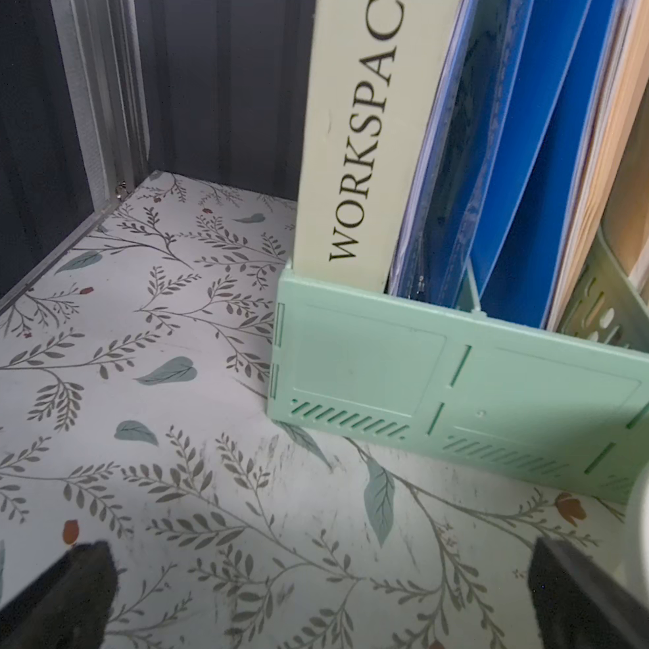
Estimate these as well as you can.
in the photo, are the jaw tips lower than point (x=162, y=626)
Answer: No.
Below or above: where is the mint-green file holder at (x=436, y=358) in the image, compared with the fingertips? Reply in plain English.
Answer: In the image, the mint-green file holder at (x=436, y=358) is above the fingertips.
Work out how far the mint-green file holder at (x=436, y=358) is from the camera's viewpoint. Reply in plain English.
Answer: From where the picture was taken, the mint-green file holder at (x=436, y=358) is about 191 mm away.
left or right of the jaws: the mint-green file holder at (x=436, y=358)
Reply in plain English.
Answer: Compared with the jaws, the mint-green file holder at (x=436, y=358) is off to the right.
